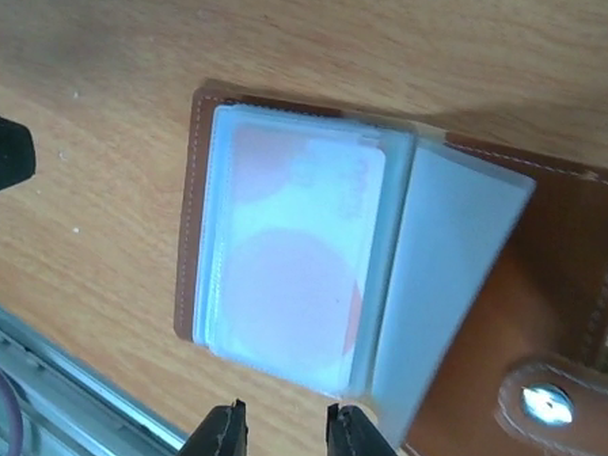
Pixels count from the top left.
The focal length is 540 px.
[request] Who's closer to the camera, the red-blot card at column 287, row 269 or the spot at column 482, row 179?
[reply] spot at column 482, row 179
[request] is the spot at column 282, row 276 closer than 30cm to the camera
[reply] Yes
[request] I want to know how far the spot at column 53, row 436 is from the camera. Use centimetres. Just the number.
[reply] 28.1
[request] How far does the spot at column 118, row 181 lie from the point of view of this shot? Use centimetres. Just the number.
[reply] 22.7
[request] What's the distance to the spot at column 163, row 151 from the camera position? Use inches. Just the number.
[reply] 8.5
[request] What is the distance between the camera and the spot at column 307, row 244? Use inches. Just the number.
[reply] 7.2
